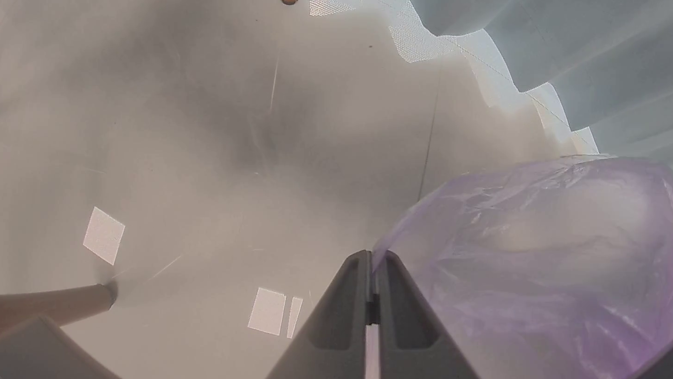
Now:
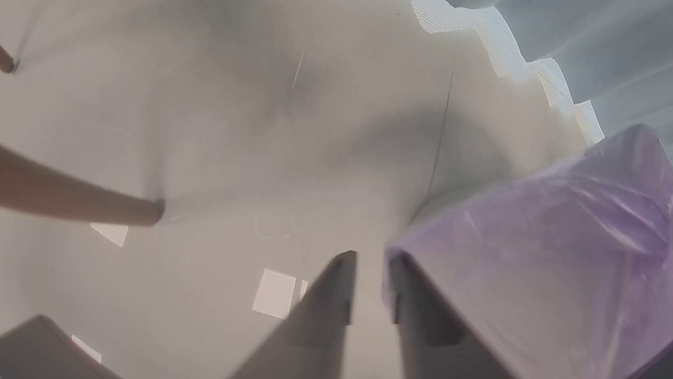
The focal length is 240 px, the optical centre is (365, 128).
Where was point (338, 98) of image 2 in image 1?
[295, 159]
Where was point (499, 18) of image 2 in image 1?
[489, 42]
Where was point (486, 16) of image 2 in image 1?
[474, 40]
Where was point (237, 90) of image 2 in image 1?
[178, 155]
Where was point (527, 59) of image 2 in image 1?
[520, 88]
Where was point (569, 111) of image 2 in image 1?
[566, 138]
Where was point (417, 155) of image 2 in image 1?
[390, 220]
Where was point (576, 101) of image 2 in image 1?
[573, 128]
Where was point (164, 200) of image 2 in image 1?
[114, 278]
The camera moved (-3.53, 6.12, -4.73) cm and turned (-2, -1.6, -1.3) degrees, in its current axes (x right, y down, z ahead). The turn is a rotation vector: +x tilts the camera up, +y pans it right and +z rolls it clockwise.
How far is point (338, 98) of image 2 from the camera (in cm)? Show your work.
In image 1: (295, 159)
Lens distortion: small
Without the rotation = (295, 159) rotated by (2, 1.6, 1.3) degrees = (302, 149)
Parallax in y = 149 − 98 = 51 px
Pixels from centre = 149 − 128 = 21 px
Depth = (focal length × move down − pixels from centre × move ahead) / parallax = (240 × 6.12 − 21 × (-4.73)) / 51 = (1468.8 − (-99.33)) / 51 = 1568.13 / 51 = 30.7 cm
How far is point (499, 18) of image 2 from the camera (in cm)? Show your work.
In image 1: (489, 42)
Lens distortion: too large to triangulate
Estimated depth ≈ 49.2 cm
